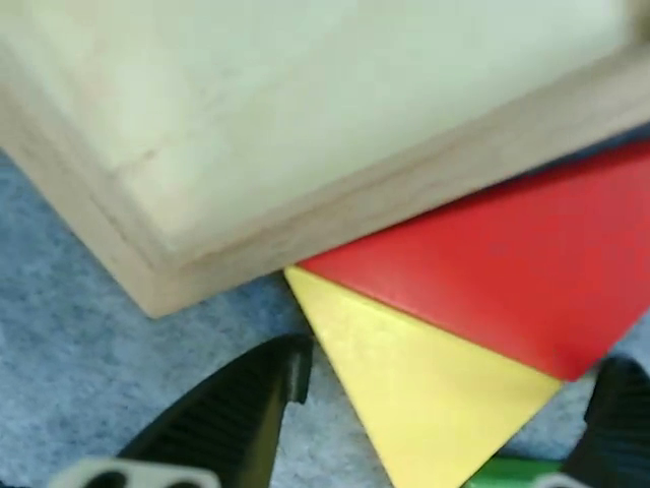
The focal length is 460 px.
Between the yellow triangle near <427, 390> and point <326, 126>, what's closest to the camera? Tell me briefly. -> I'd say point <326, 126>.
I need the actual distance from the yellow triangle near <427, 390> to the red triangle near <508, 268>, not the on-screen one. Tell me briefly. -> It's about 35 mm.
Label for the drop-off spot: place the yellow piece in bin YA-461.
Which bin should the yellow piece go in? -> Bin YA-461
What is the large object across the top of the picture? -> It is a pale wooden tray or shallow box with a raised rim.
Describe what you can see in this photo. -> A pale wooden tray with a raised rim fills the top of the view, resting on a mottled blue-grey surface. Flat red and yellow pieces lie beside it, with a bit of something green at the bottom edge. Two black gripper fingers reach in from the lower left and lower right.
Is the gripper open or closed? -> The gripper is open, with its two fingers spread apart.
